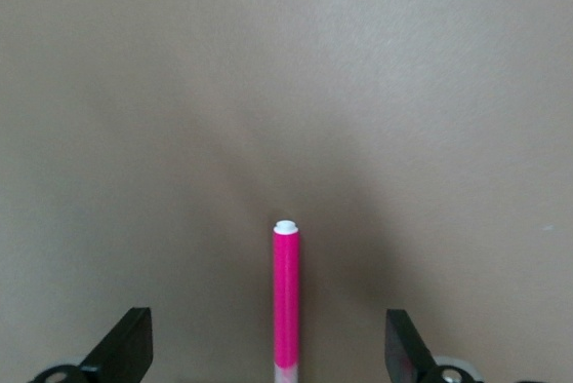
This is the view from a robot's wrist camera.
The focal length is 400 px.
How should I move — left/right, up/down — so the gripper aims at the pink marker in millimetres? Answer in a sentence.
Answer: Pointing the fingers straight at the pink marker calls for a shift of 5 mm to the right and 14 mm up.
After a 68 mm push forward along its pointing axis, is the end effector still shy of the pink marker? Return a boolean.
Answer: true
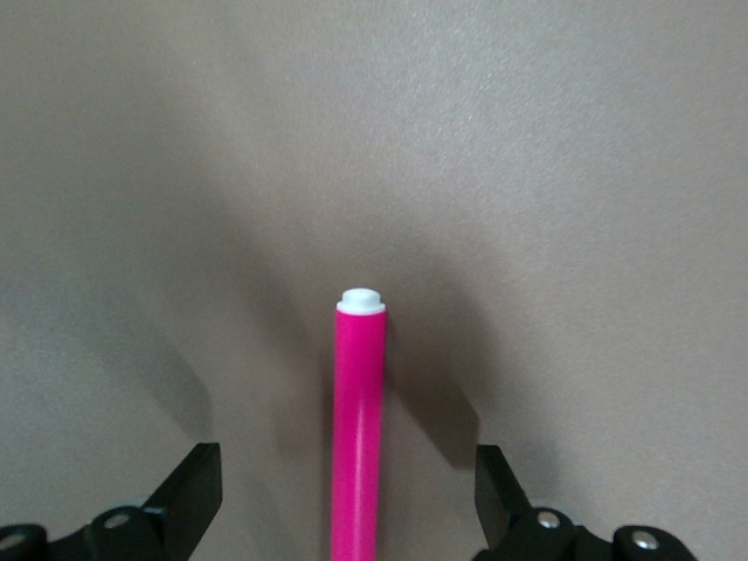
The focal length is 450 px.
How should I move — left/right, up/down — so the gripper aims at the pink marker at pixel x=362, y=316 in millimetres? Answer in a sentence.
Answer: Pointing the fingers straight at the pink marker calls for a shift of 6 mm to the right and 56 mm up.
